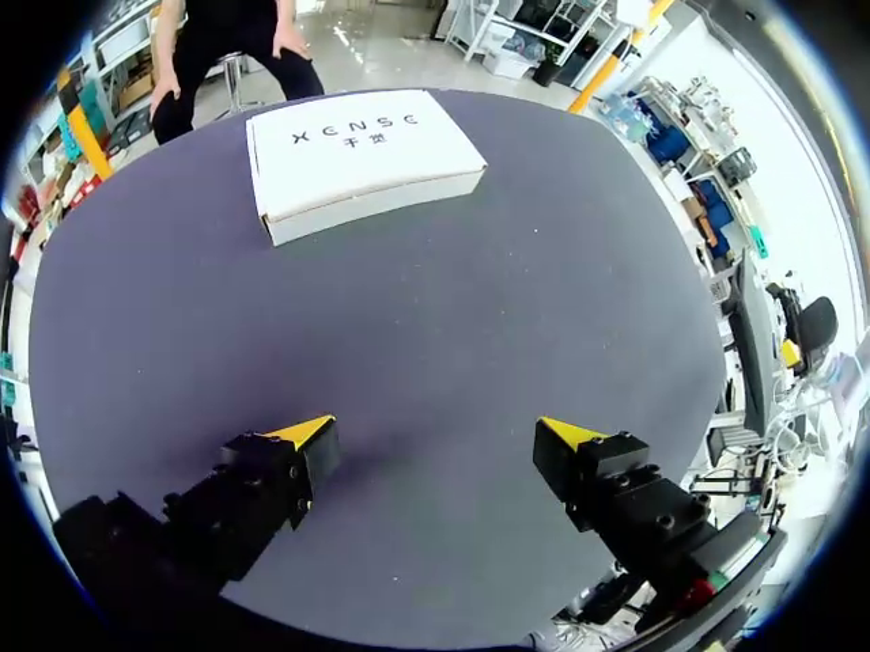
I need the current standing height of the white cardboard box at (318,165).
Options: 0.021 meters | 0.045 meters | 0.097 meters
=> 0.045 meters
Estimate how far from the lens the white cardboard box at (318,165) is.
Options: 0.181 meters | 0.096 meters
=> 0.181 meters
